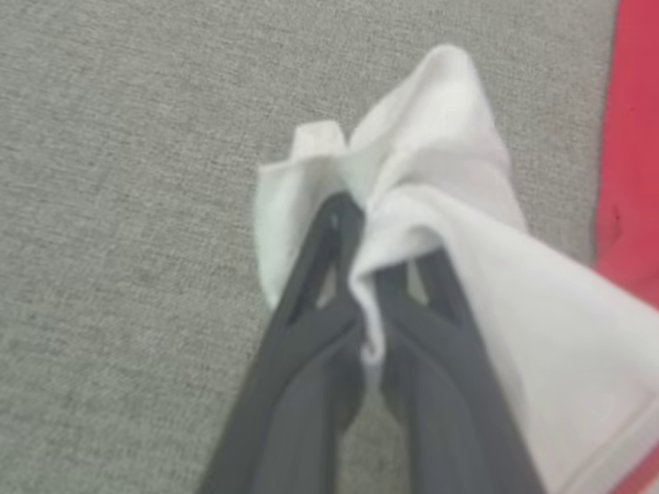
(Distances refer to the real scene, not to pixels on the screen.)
Operator: Tell me how far it is between point (x=248, y=143) and point (x=106, y=31).
Robot: ~6.3 cm
Operator: Compute the depth of point (x=248, y=143) in camera coordinates.
Robot: ~20.1 cm
Operator: Point (x=226, y=275) is how far from the camera?
Robot: ~17.6 cm
Operator: I need to know: is point (x=509, y=31) over 10 cm from the camera? Yes or no?
Robot: yes
Operator: Tell me if point (x=106, y=31) is farther away than point (x=73, y=382). Yes or no?
Robot: yes
Operator: Going by depth from the camera, is point (x=198, y=156) the nearer one relative to point (x=341, y=76)? Yes or no?
Robot: yes
Operator: Calculate the distance from point (x=226, y=275) to point (x=73, y=382).
Robot: ~4.0 cm
